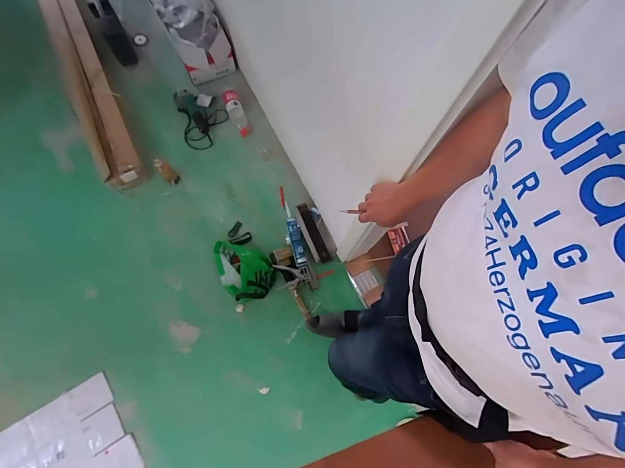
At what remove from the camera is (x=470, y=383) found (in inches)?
14.06

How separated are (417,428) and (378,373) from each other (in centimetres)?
15.3

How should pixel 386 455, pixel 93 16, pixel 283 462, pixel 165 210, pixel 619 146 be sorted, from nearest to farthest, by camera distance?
pixel 619 146
pixel 386 455
pixel 283 462
pixel 165 210
pixel 93 16

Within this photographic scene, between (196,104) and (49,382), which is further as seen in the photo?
(196,104)

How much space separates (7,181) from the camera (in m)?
1.479

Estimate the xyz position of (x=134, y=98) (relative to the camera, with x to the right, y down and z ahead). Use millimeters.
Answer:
(-1028, -782, 1718)

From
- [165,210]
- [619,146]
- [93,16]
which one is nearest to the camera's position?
[619,146]

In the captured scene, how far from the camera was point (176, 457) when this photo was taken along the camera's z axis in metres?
1.234

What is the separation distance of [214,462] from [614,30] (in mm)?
1586

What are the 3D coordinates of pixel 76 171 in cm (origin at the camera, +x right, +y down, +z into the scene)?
(-123.8, -32.7, 155.9)

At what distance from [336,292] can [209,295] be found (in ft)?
2.076

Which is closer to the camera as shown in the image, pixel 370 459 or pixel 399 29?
pixel 399 29

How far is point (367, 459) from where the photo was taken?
639 millimetres

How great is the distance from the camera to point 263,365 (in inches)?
52.71

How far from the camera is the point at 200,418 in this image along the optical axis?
1260 mm

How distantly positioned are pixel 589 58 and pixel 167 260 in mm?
1684

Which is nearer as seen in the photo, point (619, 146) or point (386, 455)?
point (619, 146)

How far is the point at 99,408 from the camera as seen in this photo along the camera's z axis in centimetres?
127.5

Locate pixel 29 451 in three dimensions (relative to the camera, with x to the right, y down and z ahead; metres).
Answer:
(-1.137, 0.875, 1.196)

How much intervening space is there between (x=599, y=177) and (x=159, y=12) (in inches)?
82.98

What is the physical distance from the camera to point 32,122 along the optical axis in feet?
4.948

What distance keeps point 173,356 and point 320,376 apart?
2.226 feet

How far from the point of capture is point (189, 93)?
1.741 metres
